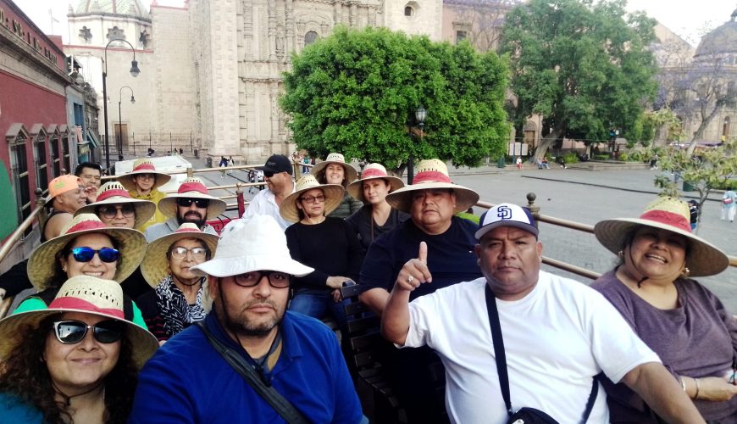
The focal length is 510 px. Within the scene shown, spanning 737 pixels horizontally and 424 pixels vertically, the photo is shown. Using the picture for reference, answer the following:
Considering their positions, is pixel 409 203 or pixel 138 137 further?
pixel 138 137

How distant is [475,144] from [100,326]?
24478mm

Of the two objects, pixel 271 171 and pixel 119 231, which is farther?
pixel 271 171

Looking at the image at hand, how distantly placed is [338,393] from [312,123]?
22.5 metres

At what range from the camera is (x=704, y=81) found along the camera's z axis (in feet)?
129

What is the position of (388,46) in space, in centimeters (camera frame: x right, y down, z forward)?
(94, -785, 2412)

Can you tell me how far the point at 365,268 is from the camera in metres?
3.34

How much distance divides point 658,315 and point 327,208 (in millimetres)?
3427

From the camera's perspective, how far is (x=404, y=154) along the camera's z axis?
2425cm

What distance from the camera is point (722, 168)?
1000cm

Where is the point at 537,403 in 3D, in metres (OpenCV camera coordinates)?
(0.79, 0.89, 2.37)

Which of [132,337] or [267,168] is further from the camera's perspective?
[267,168]

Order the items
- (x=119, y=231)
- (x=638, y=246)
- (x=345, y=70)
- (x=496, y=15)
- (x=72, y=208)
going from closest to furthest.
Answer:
(x=638, y=246)
(x=119, y=231)
(x=72, y=208)
(x=345, y=70)
(x=496, y=15)

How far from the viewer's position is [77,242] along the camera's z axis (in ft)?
10.3

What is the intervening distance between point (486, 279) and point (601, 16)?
42.9 meters

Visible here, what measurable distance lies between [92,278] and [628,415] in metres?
2.62

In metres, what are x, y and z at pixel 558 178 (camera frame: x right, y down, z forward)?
(12.40, -2.18, 33.19)

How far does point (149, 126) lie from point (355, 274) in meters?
51.9

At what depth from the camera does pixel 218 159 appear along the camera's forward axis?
39.7 metres

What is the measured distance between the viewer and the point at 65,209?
4.84 metres

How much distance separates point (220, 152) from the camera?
39.2m

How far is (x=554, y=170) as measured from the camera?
132 feet

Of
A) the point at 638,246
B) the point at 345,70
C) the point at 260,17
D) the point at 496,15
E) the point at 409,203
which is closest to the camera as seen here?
the point at 638,246
